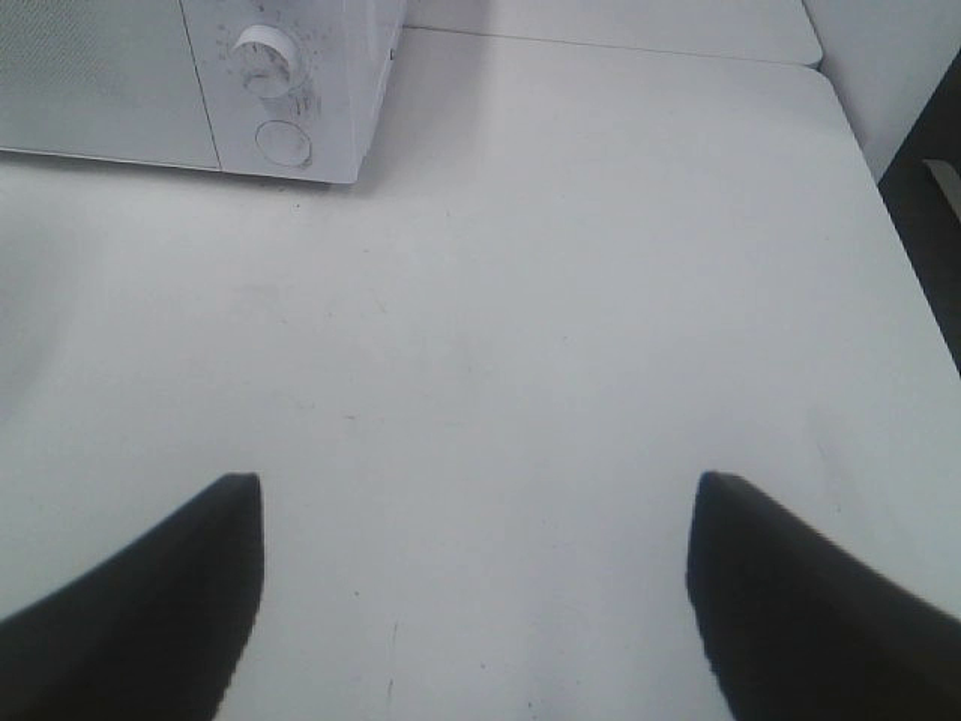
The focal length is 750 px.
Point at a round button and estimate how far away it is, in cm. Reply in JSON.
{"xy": [281, 141], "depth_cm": 49.3}
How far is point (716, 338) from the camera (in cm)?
47.3
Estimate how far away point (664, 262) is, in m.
0.516
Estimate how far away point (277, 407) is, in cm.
41.9
